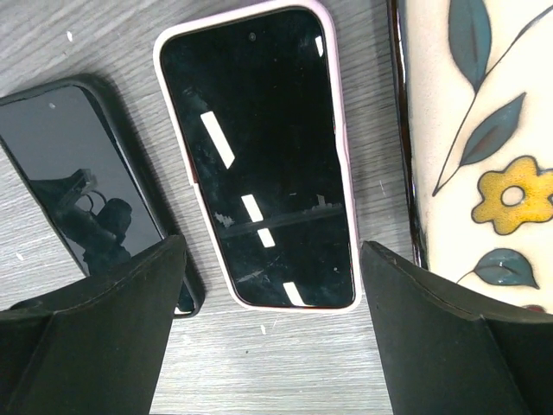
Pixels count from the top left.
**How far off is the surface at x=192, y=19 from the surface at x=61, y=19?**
6.4cm

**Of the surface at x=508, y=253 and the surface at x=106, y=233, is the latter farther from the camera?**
Yes

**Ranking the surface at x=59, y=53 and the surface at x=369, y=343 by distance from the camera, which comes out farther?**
The surface at x=369, y=343

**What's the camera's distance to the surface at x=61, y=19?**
15.1cm

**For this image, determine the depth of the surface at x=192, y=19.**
13.9cm

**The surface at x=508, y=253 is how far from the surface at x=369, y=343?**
9.9cm

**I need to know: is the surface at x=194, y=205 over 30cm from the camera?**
No

